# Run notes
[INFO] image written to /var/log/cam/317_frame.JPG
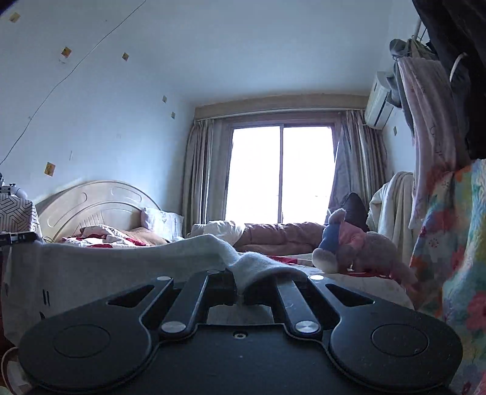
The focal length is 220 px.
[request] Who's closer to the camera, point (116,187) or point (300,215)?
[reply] Point (116,187)
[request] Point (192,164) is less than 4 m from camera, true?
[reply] Yes
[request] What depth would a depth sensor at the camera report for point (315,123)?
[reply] 2.80 m
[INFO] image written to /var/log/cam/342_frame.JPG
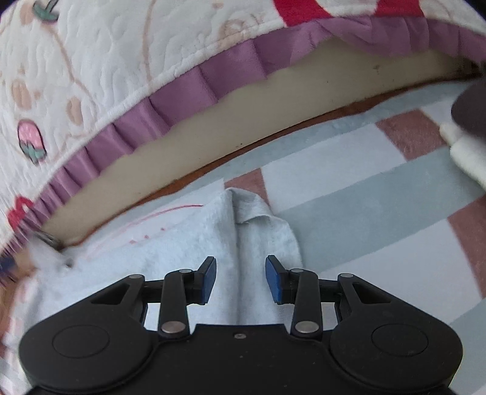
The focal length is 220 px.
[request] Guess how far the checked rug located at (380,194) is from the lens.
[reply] 0.15 m
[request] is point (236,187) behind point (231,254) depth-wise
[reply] Yes
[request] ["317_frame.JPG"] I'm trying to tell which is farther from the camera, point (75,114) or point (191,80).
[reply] Point (191,80)
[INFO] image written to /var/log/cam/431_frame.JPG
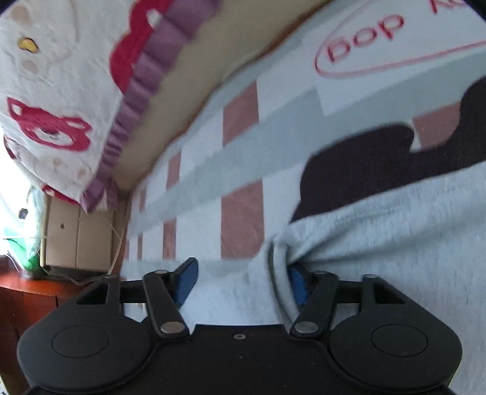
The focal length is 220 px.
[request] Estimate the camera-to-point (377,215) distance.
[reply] 0.11 m
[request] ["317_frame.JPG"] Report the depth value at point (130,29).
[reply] 1.74 m
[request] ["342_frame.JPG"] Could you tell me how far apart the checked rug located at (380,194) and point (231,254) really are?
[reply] 0.12 m
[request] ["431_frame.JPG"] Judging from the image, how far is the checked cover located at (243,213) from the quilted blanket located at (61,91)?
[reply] 0.36 m
